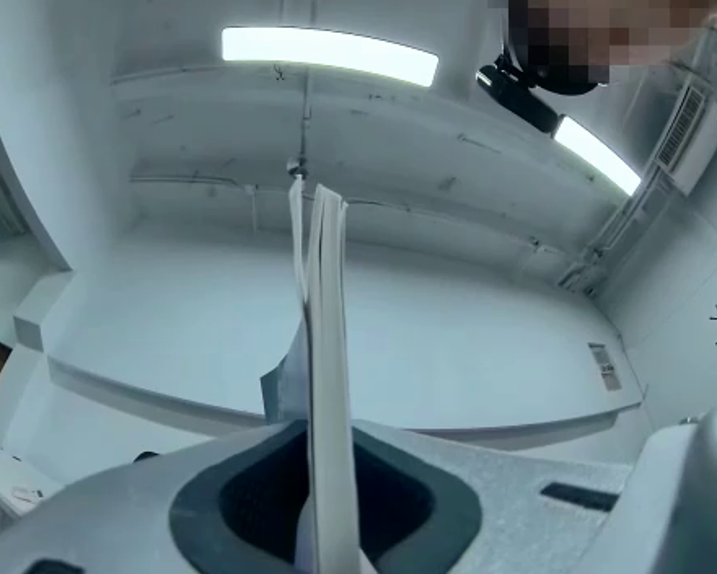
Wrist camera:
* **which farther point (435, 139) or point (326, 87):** Point (435, 139).
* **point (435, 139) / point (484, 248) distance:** 1.2 m.
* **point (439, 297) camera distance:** 2.2 m.
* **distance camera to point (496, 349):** 1.9 m.
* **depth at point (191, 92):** 1.4 m.
